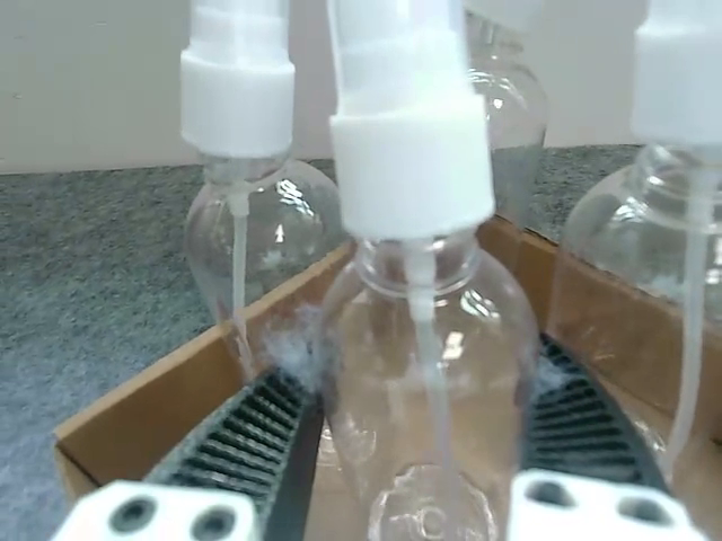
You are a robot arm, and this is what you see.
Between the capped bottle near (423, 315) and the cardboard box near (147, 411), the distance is 107mm.
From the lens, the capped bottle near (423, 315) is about 84mm away.
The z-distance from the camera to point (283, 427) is 97mm.
